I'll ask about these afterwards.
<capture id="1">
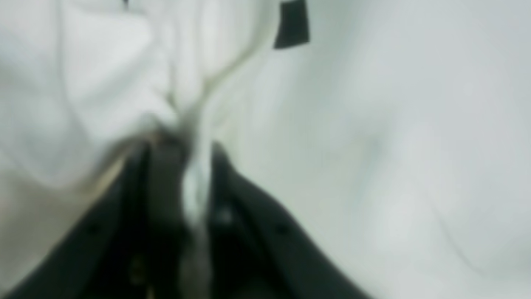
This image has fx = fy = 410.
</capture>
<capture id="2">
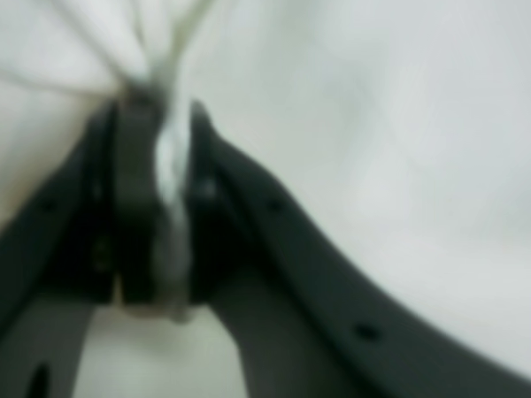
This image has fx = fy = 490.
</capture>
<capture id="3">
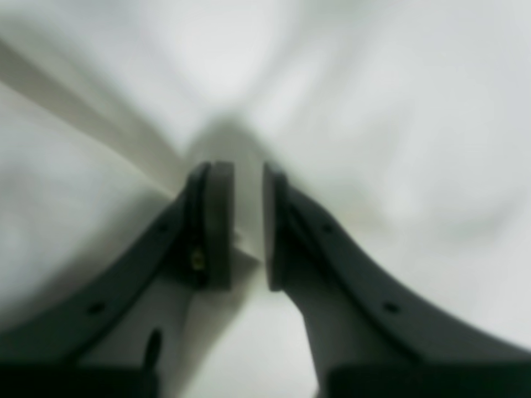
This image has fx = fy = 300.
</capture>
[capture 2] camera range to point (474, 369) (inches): 2.4
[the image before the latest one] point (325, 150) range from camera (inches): 6.4
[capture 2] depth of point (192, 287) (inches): 3.8
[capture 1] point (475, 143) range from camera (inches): 6.2
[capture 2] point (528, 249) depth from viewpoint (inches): 7.1
